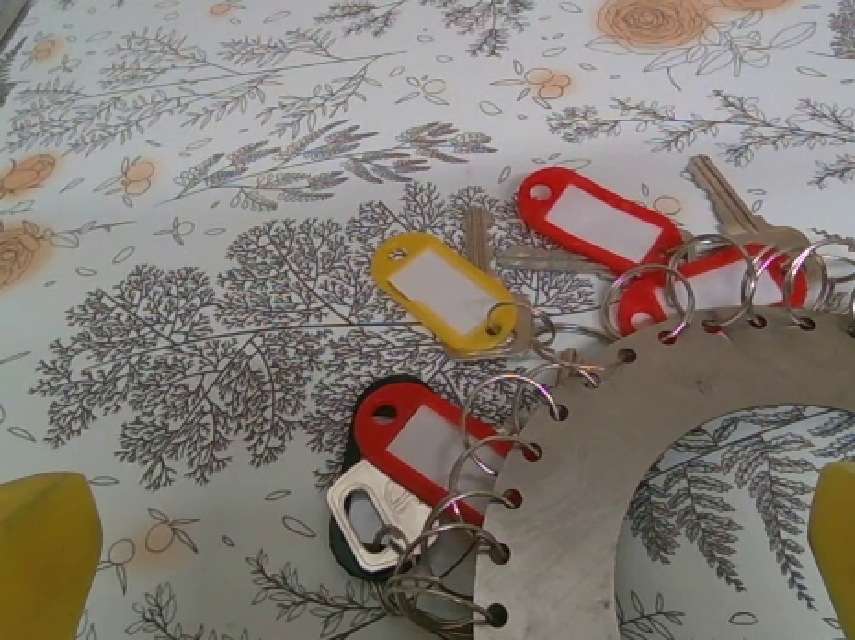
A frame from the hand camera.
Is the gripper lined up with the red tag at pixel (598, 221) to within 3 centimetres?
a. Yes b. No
b. No
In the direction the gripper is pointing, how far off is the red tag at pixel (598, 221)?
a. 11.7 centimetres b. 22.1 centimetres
a. 11.7 centimetres
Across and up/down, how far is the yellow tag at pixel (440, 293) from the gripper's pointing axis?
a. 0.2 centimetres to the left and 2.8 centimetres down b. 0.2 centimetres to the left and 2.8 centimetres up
a. 0.2 centimetres to the left and 2.8 centimetres down
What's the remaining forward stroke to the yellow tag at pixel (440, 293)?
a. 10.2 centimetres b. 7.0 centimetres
a. 10.2 centimetres
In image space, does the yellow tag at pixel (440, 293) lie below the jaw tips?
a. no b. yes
a. no
